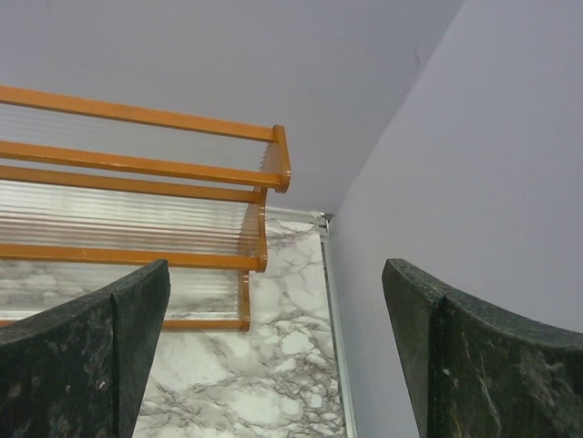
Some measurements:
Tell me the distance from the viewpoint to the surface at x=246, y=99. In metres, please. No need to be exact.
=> 0.60 m
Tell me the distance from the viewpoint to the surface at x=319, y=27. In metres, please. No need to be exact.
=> 0.51 m
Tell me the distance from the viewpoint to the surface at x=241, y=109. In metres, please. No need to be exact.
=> 0.61 m
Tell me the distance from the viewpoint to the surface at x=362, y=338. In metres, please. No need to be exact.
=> 0.66 m
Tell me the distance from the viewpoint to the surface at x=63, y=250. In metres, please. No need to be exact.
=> 0.45 m
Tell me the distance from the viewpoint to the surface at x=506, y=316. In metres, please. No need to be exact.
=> 0.09 m
